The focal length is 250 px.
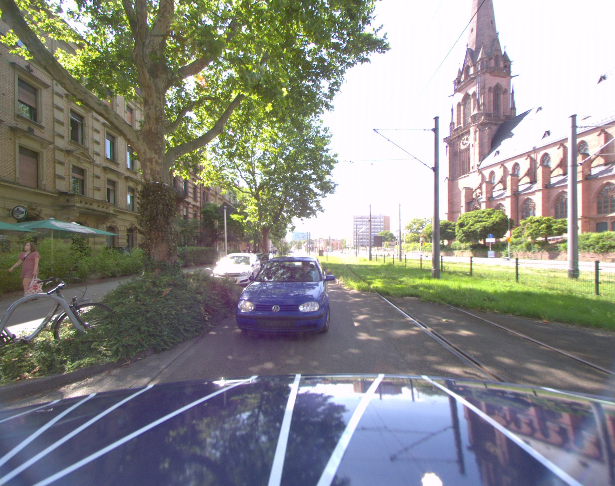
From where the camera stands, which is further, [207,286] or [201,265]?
[201,265]

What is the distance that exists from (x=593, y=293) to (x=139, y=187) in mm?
14627

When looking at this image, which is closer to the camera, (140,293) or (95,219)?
(140,293)

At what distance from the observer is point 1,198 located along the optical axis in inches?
477

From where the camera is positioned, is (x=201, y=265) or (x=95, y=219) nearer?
(x=95, y=219)

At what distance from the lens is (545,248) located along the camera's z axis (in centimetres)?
3142

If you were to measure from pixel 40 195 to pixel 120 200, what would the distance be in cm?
683

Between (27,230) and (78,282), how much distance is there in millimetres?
3129

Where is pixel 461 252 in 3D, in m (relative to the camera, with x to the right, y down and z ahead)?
(28.55, 1.81, 46.88)

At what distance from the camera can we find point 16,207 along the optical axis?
41.9 ft

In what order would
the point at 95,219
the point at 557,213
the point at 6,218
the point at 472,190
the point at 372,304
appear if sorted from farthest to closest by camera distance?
the point at 472,190, the point at 557,213, the point at 95,219, the point at 6,218, the point at 372,304

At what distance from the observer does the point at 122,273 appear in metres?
12.7

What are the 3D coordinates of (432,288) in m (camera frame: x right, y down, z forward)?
(4.63, 1.71, 9.28)

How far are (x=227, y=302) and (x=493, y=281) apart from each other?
38.8 feet

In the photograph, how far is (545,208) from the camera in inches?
1725

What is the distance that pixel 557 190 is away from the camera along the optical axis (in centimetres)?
4265

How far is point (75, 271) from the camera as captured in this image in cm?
999

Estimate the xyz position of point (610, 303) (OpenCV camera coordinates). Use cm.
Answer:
(828, 167, 699)

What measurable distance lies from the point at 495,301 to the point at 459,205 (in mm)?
71642

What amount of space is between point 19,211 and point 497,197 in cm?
6824

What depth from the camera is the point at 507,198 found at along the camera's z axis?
49.3 m

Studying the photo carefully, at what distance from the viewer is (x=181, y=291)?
5.52m

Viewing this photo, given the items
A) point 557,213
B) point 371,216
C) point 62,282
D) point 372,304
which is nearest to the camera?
point 372,304
